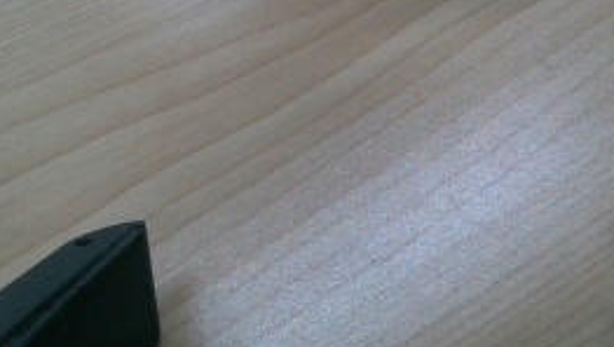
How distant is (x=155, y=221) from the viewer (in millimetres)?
112

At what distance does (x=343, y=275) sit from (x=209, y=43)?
0.234 feet

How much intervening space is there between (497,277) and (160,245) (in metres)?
0.070

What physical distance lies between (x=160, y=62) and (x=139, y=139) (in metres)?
0.023

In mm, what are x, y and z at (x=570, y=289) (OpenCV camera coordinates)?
(53, 23, 95)

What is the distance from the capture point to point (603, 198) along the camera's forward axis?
104 mm

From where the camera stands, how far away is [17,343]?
0.057m

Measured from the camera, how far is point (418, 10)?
0.136 metres

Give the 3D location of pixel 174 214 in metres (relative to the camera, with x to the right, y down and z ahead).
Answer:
(-0.028, 0.009, 0.112)

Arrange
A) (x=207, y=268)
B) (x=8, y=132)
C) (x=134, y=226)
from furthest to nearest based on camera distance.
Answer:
(x=8, y=132), (x=207, y=268), (x=134, y=226)

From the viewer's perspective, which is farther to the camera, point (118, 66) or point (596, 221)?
point (118, 66)

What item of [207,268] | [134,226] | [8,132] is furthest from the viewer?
[8,132]

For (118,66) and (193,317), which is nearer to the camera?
(193,317)

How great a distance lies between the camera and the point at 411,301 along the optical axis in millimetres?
98

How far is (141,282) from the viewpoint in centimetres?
8.2

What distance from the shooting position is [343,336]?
0.096 m

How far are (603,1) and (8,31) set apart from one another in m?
0.158

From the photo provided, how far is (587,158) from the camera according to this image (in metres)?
0.109

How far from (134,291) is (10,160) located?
63 mm

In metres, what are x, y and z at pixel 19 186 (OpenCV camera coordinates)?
(-0.063, 0.003, 0.120)

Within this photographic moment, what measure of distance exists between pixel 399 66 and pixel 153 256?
7.3 centimetres

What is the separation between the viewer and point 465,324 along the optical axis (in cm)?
9.4

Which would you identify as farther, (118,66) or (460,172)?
(118,66)
